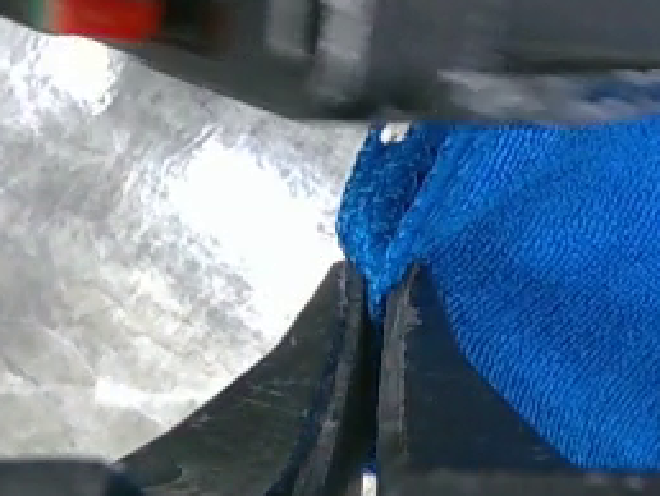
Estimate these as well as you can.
what depth is the point at (106, 297) at
Report lengths in centimetres. Approx. 21 cm
what depth is the point at (101, 157) at
Report lengths in centimetres. Approx. 21 cm
what depth is the point at (405, 98) at
Report lengths in centimetres. Approx. 6 cm
what depth is the point at (541, 164) at
Report lengths in centimetres. Approx. 15 cm
what depth is the point at (251, 226) at
Report lengths in centimetres. Approx. 20 cm
what depth is the point at (144, 223) at
Report lengths in centimetres. Approx. 21 cm
